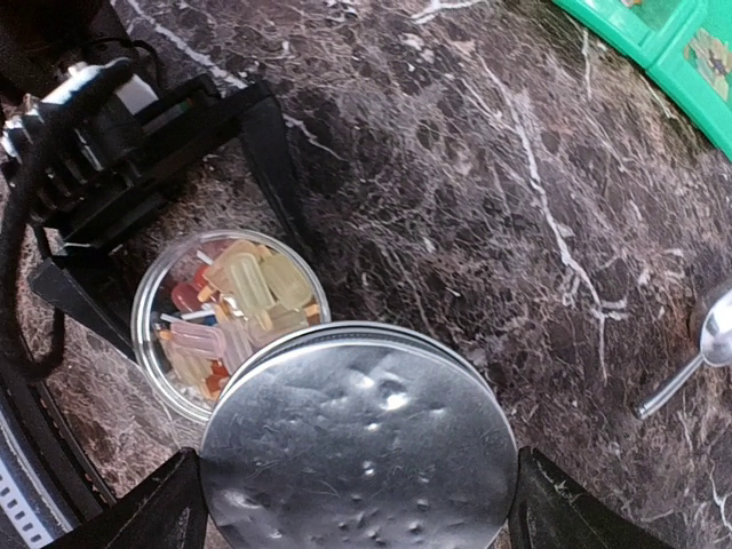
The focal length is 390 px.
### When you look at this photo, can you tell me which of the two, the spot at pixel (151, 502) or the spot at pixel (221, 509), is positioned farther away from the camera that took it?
spot at pixel (221, 509)

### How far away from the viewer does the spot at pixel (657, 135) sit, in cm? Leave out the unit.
22.9

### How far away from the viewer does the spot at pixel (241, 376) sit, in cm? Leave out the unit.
8.5

